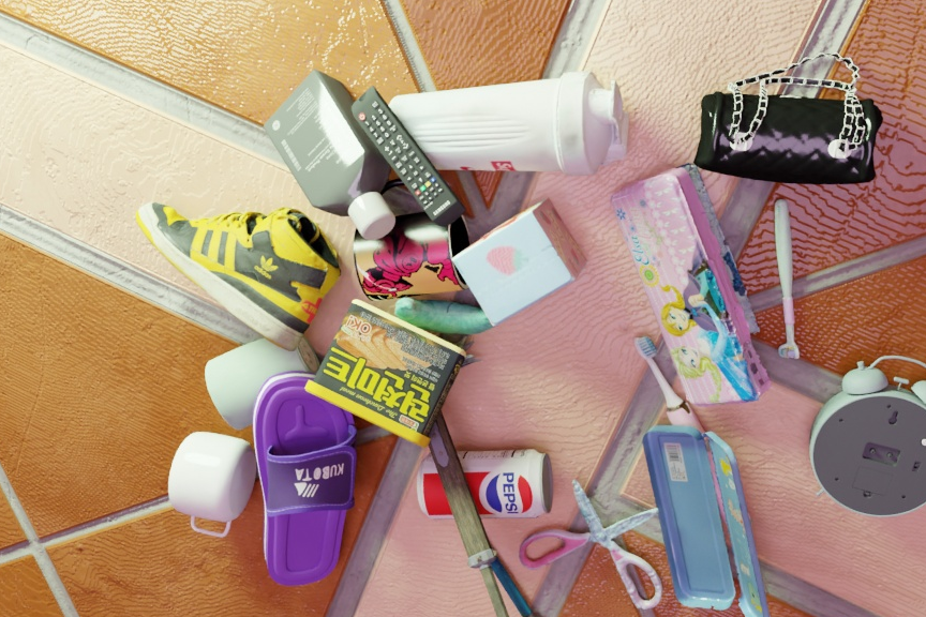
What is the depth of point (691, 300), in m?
0.905
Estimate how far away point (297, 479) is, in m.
1.000
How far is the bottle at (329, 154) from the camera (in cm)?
95.6
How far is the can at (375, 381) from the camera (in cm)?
97.1
